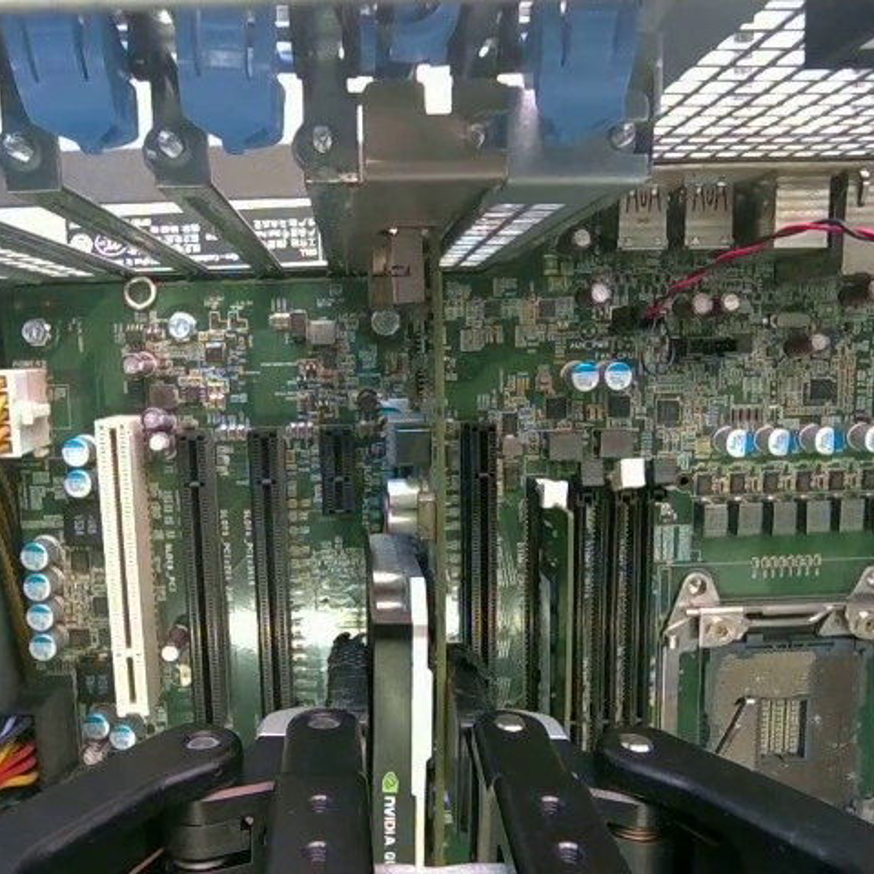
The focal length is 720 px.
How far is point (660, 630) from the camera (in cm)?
21.9
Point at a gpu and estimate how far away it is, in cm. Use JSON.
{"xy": [401, 638], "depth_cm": 13.5}
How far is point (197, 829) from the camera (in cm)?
9.1
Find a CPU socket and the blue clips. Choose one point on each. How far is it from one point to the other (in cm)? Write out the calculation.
CPU socket: at (780, 700), depth ≈ 22.2 cm
Blue clips: at (226, 75), depth ≈ 8.2 cm
Gap across the image ≈ 19.0 cm
Depth gap = 22.2 - 8.2 = 14.0 cm
Straight-line distance = √(gap across the image² + depth gap²) = √(19.0² + 14.0²) = 23.6 cm
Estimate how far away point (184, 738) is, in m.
0.100
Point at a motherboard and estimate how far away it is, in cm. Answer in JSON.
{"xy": [281, 383], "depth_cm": 20.8}
